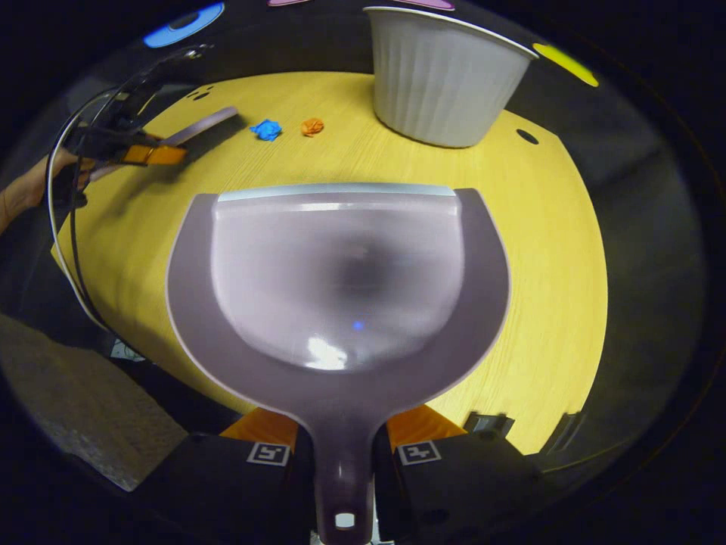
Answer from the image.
How far does the camera sit from the spot at pixel (349, 412) (centimeters)? Digits only.
9.6
How far does the camera sit from the spot at pixel (155, 189) (centimeters)? Digits only.
24.5
How far does the camera sit from the spot at pixel (325, 359) (centimeters)? Digits only.
13.8
How far does the camera sit from the spot at pixel (140, 205) (centimeters)? Digits only.
23.5
How far does the camera sit from the spot at pixel (466, 379) (centimeters)? Digits only.
17.8
